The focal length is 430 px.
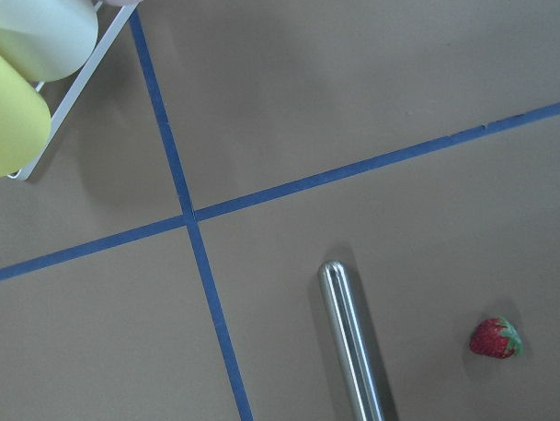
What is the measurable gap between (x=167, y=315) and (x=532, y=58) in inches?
15.13

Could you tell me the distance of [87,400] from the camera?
355 mm

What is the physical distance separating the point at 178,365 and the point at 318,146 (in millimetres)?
219

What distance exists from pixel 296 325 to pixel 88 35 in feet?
0.880

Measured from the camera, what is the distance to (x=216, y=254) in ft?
1.189

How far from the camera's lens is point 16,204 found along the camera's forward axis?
0.364 m

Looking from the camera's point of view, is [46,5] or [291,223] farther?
[291,223]

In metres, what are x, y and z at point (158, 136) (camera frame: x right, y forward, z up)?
(-0.105, 0.368, 0.063)

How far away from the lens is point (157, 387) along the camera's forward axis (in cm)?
35.6

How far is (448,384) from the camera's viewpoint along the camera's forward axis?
0.356 meters

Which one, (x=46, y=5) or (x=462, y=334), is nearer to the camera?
(x=46, y=5)

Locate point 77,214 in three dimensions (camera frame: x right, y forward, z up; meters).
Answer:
(-0.173, 0.364, -0.003)

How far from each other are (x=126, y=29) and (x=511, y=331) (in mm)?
405

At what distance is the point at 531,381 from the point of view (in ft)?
1.171

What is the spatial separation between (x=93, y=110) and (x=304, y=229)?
0.689 ft

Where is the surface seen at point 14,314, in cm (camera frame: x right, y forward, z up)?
(-22.5, 35.9, -8.8)

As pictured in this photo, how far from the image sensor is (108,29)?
357mm

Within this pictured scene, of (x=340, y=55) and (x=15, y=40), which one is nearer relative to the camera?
(x=15, y=40)

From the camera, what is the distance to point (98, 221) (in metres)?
0.364

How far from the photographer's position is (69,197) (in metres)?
0.365

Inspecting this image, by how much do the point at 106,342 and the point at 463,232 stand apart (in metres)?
0.316
